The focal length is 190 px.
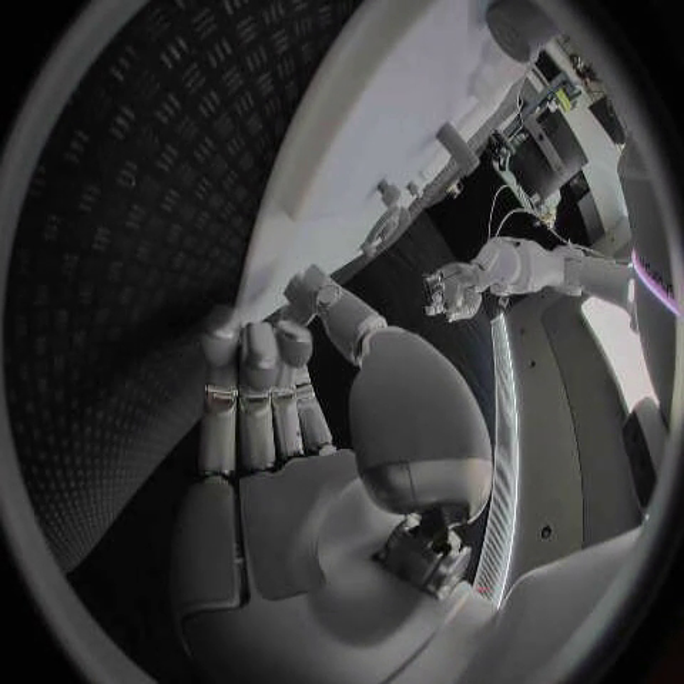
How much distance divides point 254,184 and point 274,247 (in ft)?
0.120

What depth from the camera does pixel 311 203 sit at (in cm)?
7.1

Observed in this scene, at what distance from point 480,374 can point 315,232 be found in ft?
7.110

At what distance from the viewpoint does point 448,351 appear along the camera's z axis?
1.362m

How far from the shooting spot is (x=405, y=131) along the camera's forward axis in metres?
0.074

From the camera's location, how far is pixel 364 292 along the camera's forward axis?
104.7 cm

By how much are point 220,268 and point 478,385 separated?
205.2cm

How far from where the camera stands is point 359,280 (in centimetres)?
106.9

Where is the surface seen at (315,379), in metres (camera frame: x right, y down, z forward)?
(-0.077, 0.112, 0.704)

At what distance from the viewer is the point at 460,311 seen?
13.70 inches

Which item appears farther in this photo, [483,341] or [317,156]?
[483,341]

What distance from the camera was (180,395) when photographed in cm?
13.4

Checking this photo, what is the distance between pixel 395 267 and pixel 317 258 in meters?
1.323

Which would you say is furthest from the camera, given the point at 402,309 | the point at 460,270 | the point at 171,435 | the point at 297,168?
the point at 402,309

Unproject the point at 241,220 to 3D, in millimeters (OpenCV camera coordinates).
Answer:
(-42, -44, 73)

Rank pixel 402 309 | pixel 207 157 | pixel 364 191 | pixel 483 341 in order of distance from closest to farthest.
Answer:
pixel 207 157 → pixel 364 191 → pixel 402 309 → pixel 483 341

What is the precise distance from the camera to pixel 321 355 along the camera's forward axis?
2.492ft

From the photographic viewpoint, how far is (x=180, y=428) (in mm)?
183

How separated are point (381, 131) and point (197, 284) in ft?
0.328

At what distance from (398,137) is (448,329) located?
1.685 m

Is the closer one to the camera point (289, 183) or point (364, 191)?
point (289, 183)

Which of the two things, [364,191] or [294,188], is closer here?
[294,188]

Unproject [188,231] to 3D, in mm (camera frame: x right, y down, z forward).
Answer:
(-54, -32, 54)
